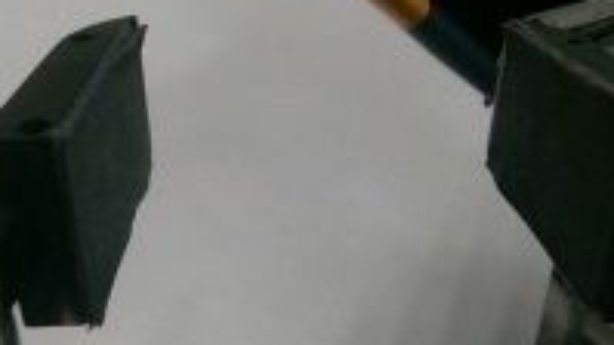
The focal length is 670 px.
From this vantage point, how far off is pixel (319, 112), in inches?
14 in
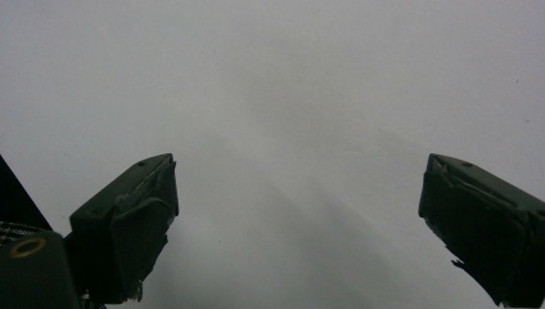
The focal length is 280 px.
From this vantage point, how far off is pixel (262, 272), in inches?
5 in
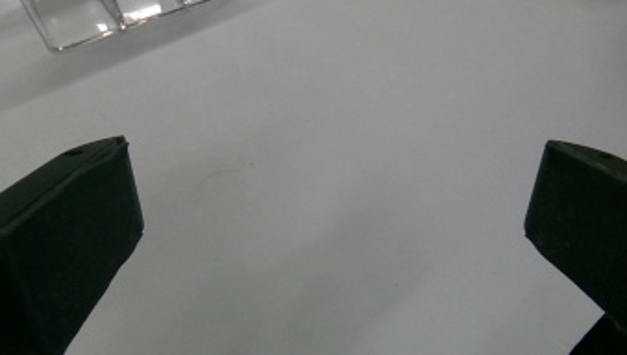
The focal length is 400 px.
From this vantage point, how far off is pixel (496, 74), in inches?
10 in
